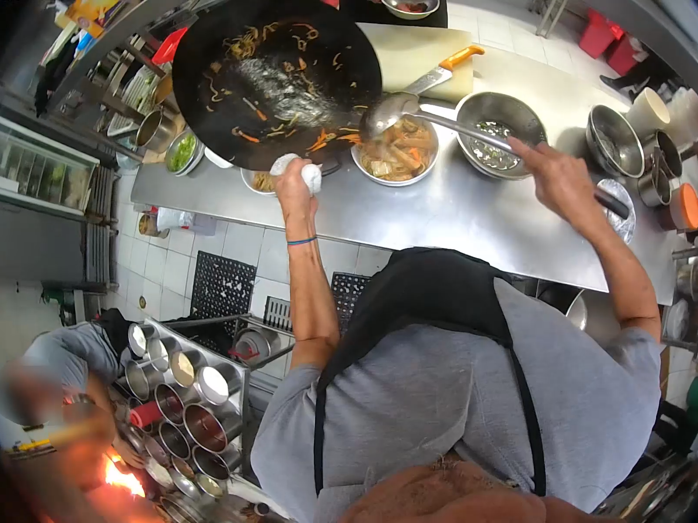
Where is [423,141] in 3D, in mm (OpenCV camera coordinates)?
(160, -261, 527)

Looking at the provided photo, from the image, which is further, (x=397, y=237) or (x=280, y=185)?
(x=397, y=237)

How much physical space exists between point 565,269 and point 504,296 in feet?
1.312

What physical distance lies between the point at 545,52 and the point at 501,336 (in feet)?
7.859

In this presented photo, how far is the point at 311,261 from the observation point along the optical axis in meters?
0.462

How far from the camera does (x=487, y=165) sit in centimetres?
52.5

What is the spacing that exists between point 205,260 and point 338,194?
1.354 metres

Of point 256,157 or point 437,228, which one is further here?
point 437,228

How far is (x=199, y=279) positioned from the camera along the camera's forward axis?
160.6 centimetres

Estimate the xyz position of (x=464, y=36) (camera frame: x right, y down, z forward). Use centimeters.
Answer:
(34.4, -69.4, 55.1)

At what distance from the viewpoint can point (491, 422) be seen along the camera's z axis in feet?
0.502

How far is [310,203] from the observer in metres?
0.452

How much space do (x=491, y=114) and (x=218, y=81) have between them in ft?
1.963

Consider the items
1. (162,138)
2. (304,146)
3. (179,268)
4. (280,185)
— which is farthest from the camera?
(179,268)

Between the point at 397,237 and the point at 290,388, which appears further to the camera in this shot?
the point at 397,237

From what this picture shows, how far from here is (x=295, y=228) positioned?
0.438 m

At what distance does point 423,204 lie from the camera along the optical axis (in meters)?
0.590

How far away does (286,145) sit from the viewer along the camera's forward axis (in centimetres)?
48.5

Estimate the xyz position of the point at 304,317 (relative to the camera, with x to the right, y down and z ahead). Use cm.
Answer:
(-7.8, 9.7, 45.6)

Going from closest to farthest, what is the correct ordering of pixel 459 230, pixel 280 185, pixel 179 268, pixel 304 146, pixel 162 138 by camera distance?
pixel 280 185 < pixel 304 146 < pixel 459 230 < pixel 162 138 < pixel 179 268

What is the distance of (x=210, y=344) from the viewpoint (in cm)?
147.9

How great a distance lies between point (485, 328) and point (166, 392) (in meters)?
0.973

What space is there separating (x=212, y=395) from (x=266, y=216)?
55.7 cm
